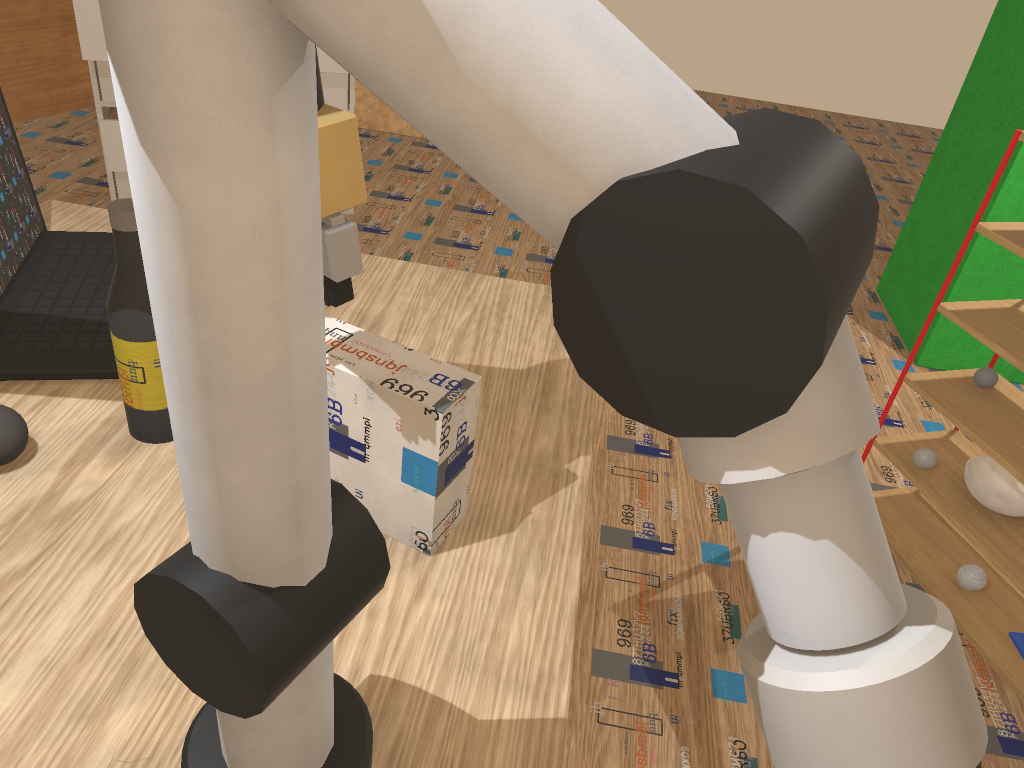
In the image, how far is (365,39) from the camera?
9.29 inches

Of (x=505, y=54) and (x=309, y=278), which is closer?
(x=505, y=54)

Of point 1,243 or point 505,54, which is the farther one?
point 1,243

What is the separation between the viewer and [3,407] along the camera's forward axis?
0.709 m

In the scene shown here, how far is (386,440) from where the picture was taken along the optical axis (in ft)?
2.138

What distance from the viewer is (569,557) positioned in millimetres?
714

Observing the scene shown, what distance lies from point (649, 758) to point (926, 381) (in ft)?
3.008

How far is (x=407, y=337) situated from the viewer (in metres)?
0.986

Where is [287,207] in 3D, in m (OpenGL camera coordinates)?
(-0.081, 0.064, -0.290)

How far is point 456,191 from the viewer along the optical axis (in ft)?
9.952

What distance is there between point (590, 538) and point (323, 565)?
1.234m

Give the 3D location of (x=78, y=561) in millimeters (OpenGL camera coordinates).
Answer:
(-349, -143, -645)

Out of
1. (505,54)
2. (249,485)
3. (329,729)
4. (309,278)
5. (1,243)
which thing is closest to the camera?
(505,54)

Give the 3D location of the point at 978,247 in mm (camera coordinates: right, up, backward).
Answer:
(1237, 362, -2122)

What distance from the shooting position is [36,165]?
9.067 ft

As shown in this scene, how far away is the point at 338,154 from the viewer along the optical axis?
476 millimetres

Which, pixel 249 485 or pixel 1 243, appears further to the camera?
pixel 1 243

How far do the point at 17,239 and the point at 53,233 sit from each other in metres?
0.099

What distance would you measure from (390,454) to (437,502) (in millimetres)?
56

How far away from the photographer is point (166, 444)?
773 millimetres

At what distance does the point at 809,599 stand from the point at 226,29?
0.868 ft

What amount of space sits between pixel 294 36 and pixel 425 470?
424mm

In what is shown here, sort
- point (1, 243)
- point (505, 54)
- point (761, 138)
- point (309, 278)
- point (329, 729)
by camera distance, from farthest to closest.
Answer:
point (1, 243)
point (329, 729)
point (309, 278)
point (761, 138)
point (505, 54)
